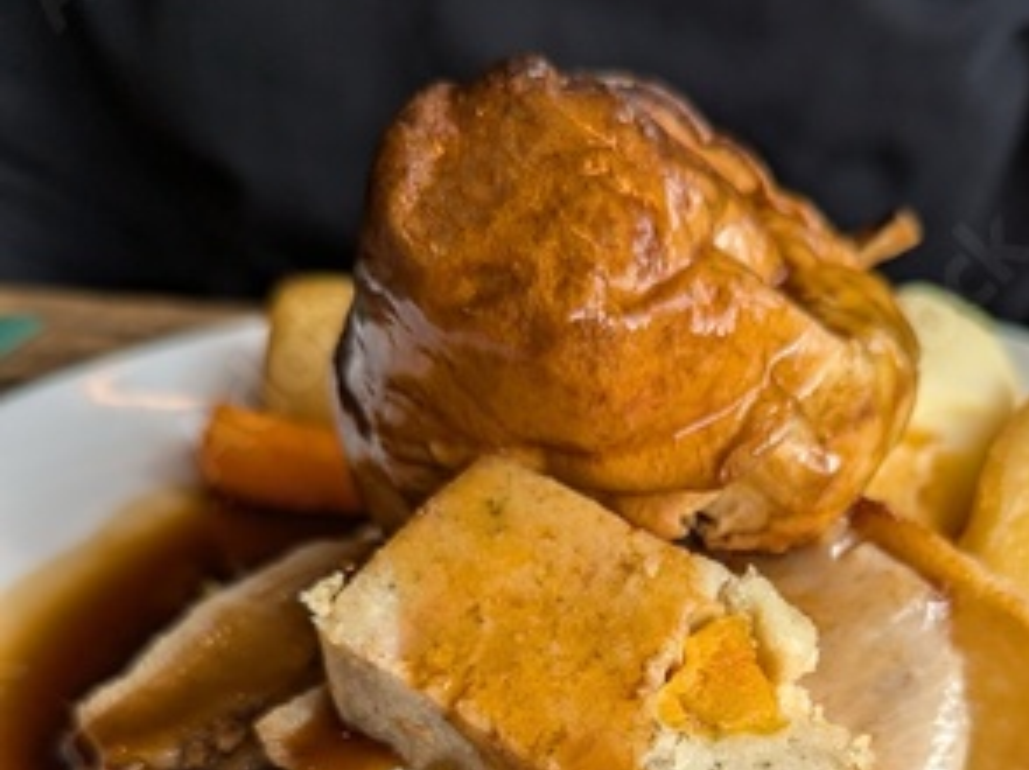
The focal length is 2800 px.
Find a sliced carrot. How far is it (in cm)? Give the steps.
Pixel: (278, 463)
Opposite edges: (204, 435), (358, 491)
Size in the image = √((358 − 204)² + (491 − 435)²) = 164 px
True size ≈ 3.6 cm
Depth = focal length × true size / size in the image = 2800 × 3.6 / 164 = 61.5 cm
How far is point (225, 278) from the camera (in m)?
0.780
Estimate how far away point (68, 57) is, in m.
0.733
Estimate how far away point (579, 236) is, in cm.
44.8
